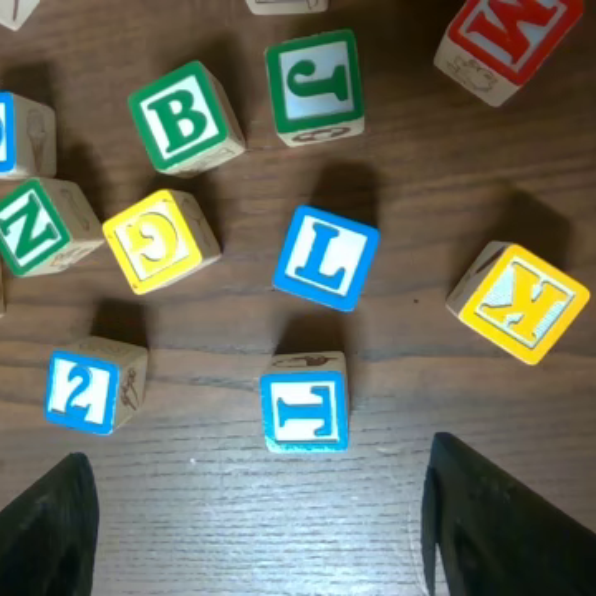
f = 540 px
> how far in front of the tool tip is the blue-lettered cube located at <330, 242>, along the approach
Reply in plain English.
About 10.3 cm along the axis.
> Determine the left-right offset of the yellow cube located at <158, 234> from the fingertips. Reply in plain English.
Estimate: 3.3 cm left.
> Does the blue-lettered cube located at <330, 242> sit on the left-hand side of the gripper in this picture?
No
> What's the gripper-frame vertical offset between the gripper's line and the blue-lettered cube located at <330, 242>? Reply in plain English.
Go 1.1 cm up.
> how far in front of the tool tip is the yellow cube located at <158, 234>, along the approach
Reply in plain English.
It's 11.5 cm.
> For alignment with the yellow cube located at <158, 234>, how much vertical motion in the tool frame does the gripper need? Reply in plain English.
Approximately 1.0 cm up.
